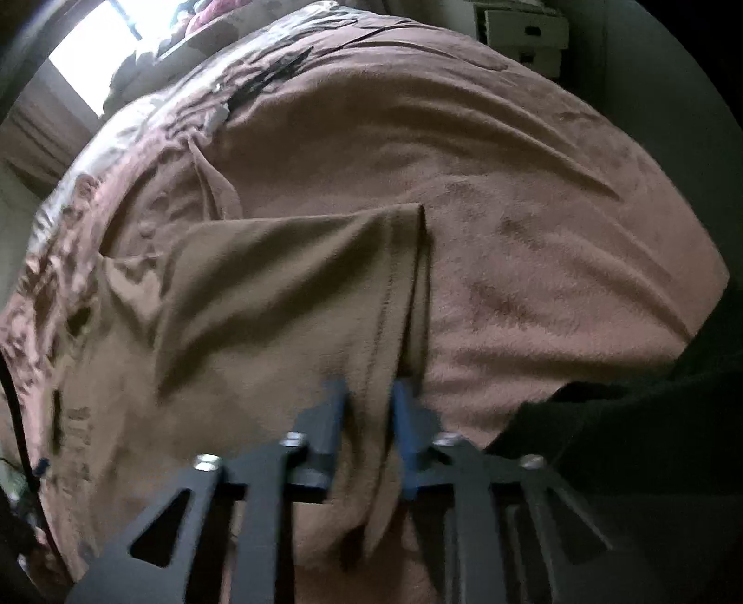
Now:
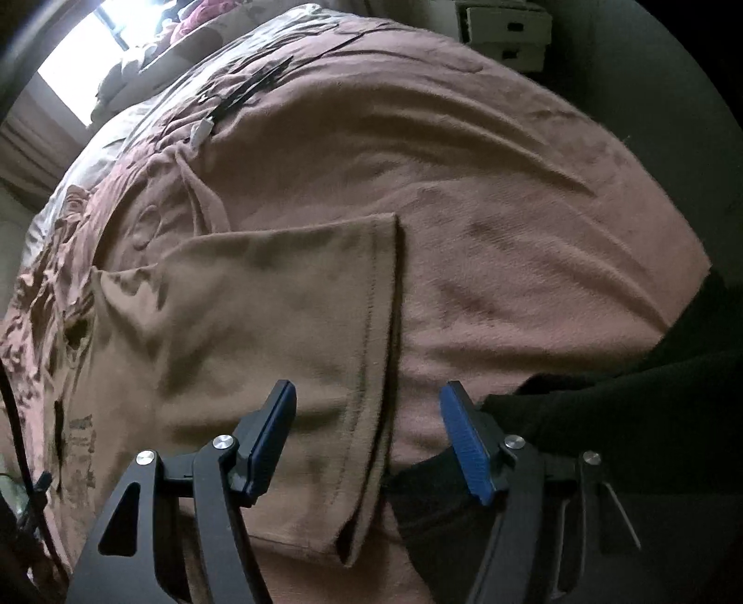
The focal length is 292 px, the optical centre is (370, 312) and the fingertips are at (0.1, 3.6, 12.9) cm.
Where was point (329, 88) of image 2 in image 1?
[353, 77]
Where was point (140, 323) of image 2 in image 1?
[143, 312]
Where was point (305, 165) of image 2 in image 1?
[327, 153]
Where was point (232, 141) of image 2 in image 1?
[248, 128]
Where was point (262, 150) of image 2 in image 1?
[280, 137]
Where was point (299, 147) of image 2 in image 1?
[321, 135]
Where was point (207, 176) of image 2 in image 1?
[221, 163]
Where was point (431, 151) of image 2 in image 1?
[460, 144]
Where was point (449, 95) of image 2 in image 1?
[477, 90]
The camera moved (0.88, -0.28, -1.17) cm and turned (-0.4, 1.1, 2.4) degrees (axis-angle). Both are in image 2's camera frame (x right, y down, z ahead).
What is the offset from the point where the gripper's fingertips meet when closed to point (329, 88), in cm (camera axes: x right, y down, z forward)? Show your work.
Same point in image 1: (353, 77)
Lens distortion: too large to triangulate
Depth ≈ 17.8 cm
Right of the camera ≈ -3.2 cm
Down from the camera ≈ -17.6 cm
Offset = (right, down, depth) - fingertips = (-3.2, -17.6, 17.8) - (0.1, 3.6, 12.9) = (-3.3, -21.2, 4.9) cm
Would the fingertips close on that exact spot? no
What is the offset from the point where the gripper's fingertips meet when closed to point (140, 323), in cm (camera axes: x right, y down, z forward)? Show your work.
Same point in image 1: (143, 312)
Lens distortion: too large to triangulate
Depth ≈ 19.4 cm
Right of the camera ≈ -19.9 cm
Down from the camera ≈ 1.0 cm
Offset = (right, down, depth) - fingertips = (-19.9, 1.0, 19.4) - (0.1, 3.6, 12.9) = (-20.0, -2.6, 6.5) cm
Would the fingertips close on that exact spot? no
